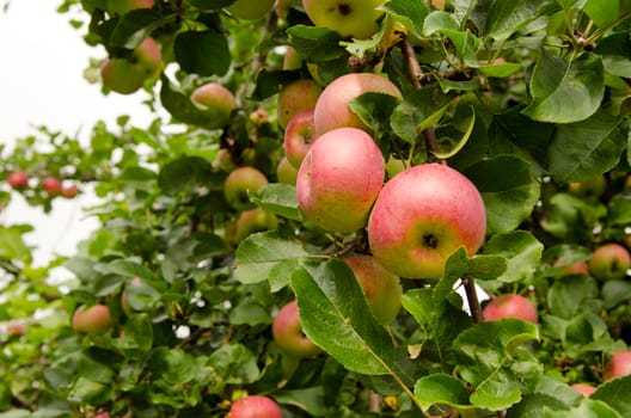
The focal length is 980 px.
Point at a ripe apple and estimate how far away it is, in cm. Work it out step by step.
Pixel: (426, 220)
Endpoints: (374, 256), (473, 185)
Span in pixels = √((473 − 374)² + (256 − 185)²) = 122 px
Actual span ≈ 7.1 cm
Depth = focal length × actual span ÷ span in pixels = 980 × 7.1 ÷ 122 = 57.0 cm
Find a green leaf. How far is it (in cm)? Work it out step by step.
Pixel: (342, 319)
Endpoints: (305, 269), (383, 374)
Span in pixels = √((383 − 305)² + (374 − 269)²) = 131 px
Actual span ≈ 7.7 cm
Depth = focal length × actual span ÷ span in pixels = 980 × 7.7 ÷ 131 = 57.6 cm
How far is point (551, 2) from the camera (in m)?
0.602
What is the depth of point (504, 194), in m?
0.620
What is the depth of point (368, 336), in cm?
58.4
